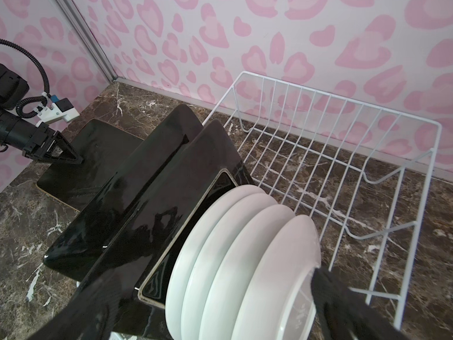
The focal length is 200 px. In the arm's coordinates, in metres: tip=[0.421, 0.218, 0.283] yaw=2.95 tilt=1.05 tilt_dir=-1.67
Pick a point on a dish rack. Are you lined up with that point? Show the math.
Dish rack: pixel (316, 134)
Where the gripper would land, going straight down: (232, 290)
Error right in the image: about 0.191 m
Error up in the image: about 0.297 m
Image right, in the arm's axes = (cos(yaw), sin(yaw)) = (cos(2.95), sin(2.95)) = (-0.982, 0.190)
Image up, in the arm's axes = (-sin(yaw), cos(yaw)) = (-0.190, -0.982)
Move = error right * image right + error up * image up = 0.191 * (-0.982, 0.190) + 0.297 * (-0.190, -0.982) = (-0.244, -0.255) m
New position = tip + move = (0.421, 0.218) + (-0.244, -0.255) = (0.177, -0.037) m
Distance to move = sqrt((-0.244)^2 + (-0.255)^2) = 0.353 m
Lined up (within 0.02 m)? 0.353 >= 0.02, so no
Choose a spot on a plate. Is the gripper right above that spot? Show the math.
Plate: pixel (248, 247)
Where the gripper would land, going straight down: (232, 290)
Error right in the image: about 0.016 m
Error up in the image: about 0.033 m
Image right, in the arm's axes = (cos(yaw), sin(yaw)) = (cos(2.95), sin(2.95)) = (-0.982, 0.190)
Image up, in the arm's axes = (-sin(yaw), cos(yaw)) = (-0.190, -0.982)
Move = error right * image right + error up * image up = 0.016 * (-0.982, 0.190) + 0.033 * (-0.190, -0.982) = (-0.022, -0.029) m
New position = tip + move = (0.421, 0.218) + (-0.022, -0.029) = (0.399, 0.189) m
Distance to move = sqrt((-0.022)^2 + (-0.029)^2) = 0.036 m
Lined up (within 0.02 m)? 0.036 >= 0.02, so no
